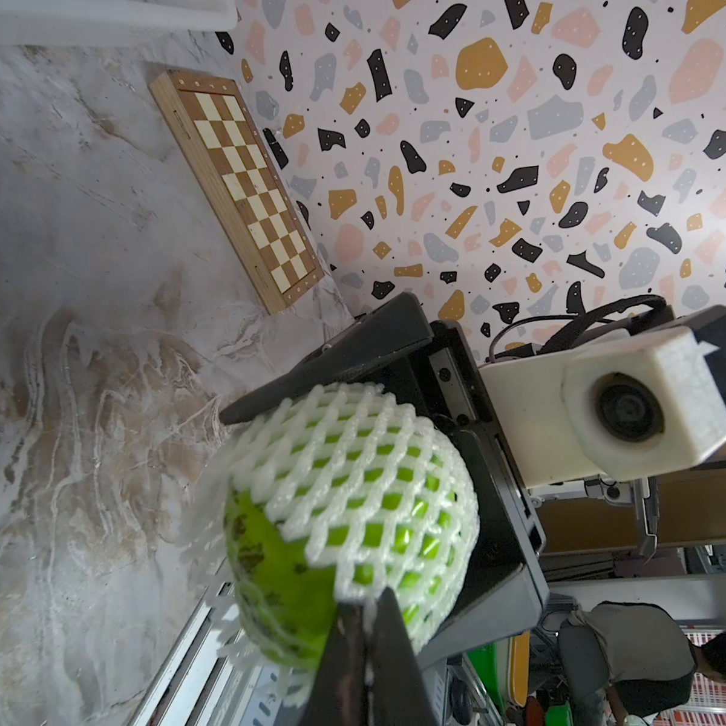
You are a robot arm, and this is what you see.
The camera depth at the custard apple located at [284, 582] is 9.8 cm.
To line up with the custard apple located at [284, 582], the gripper must shift left.
